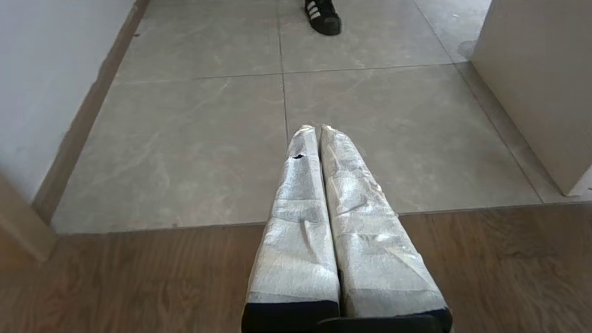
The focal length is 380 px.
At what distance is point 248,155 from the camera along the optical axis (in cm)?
105.8

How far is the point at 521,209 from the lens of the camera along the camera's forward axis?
0.933 m

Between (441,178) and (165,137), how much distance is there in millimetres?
785

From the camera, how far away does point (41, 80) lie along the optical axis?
3.055ft

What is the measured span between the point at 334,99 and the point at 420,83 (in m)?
0.308

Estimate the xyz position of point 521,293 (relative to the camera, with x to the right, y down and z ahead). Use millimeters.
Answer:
(462, 261, 795)

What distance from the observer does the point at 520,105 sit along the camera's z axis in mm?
1099

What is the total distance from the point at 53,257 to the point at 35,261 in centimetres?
4.0

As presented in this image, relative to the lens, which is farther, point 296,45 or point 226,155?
point 296,45

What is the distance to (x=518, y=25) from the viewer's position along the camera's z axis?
1.077 metres

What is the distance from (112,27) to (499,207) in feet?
4.559

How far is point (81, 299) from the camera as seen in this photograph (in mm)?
796

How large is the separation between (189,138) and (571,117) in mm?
988

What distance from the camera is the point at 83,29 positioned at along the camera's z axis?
114.7cm

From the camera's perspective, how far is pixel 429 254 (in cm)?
85.2

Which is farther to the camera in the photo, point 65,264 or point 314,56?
point 314,56

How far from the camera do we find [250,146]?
3.555ft

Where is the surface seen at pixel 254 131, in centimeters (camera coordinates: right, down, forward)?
(-12.4, -10.4, 112.6)

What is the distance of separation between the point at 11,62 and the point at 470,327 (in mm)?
1123

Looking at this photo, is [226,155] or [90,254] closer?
[90,254]

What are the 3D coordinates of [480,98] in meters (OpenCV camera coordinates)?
(0.590, -0.218, 1.225)

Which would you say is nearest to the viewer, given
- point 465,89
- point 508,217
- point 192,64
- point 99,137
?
point 508,217

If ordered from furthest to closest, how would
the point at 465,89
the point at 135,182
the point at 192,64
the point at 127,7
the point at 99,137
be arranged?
the point at 127,7 → the point at 192,64 → the point at 465,89 → the point at 99,137 → the point at 135,182
